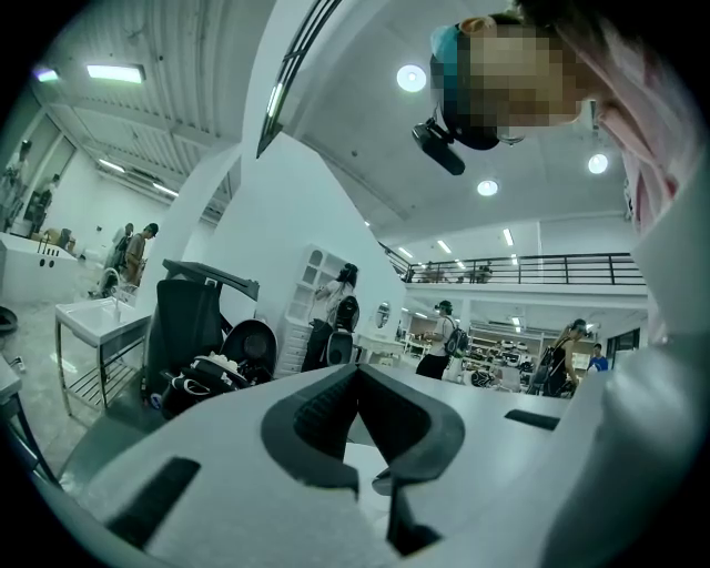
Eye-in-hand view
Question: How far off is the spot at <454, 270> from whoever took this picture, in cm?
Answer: Approx. 510.4 centimetres

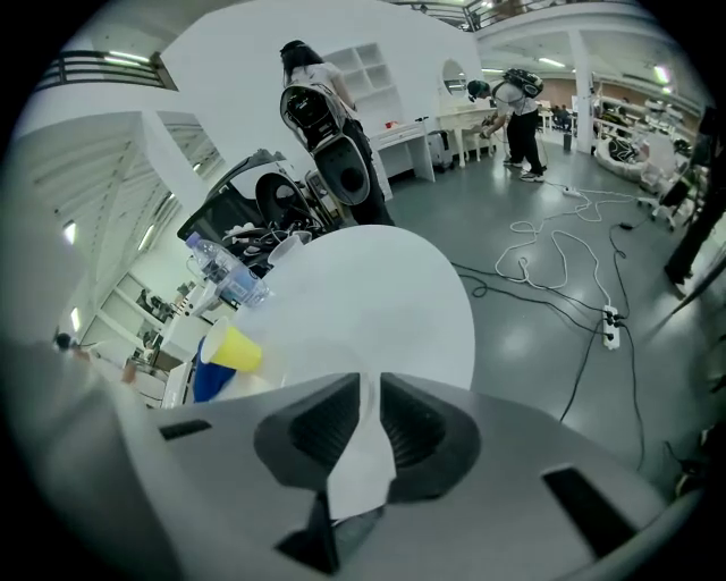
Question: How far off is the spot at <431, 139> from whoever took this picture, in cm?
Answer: Approx. 164.6 centimetres

